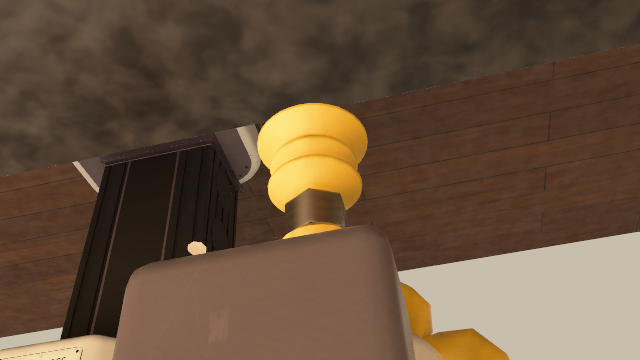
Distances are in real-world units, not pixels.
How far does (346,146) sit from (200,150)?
55.51 inches

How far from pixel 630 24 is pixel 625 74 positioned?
1.36 metres

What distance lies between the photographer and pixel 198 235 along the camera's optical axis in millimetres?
1320

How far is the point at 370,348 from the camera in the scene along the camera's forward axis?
2.24 inches

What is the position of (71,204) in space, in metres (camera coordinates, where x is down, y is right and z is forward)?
(0.085, -0.862, 2.068)

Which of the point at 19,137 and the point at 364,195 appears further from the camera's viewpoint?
the point at 364,195

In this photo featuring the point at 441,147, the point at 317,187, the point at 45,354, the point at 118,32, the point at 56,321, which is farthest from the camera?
the point at 56,321

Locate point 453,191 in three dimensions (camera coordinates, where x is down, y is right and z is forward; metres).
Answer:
(0.041, 0.473, 2.114)

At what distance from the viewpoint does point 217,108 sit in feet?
1.97

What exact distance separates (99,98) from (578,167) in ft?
6.02

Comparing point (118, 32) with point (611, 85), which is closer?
point (118, 32)

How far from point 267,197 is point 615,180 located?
1.23m

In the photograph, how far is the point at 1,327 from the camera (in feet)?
8.80

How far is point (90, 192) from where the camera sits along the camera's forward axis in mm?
2026

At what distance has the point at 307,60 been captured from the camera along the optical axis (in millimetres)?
560

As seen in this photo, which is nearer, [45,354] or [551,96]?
[45,354]

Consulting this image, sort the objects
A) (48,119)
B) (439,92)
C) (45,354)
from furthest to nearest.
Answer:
1. (439,92)
2. (45,354)
3. (48,119)

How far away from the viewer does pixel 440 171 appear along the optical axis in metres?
2.03

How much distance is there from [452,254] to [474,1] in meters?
1.99

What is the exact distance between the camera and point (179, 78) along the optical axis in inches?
22.41

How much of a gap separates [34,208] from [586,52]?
1.97m

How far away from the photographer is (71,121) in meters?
0.60

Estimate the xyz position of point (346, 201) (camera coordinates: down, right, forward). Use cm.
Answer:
(0.5, 0.6, 12.7)
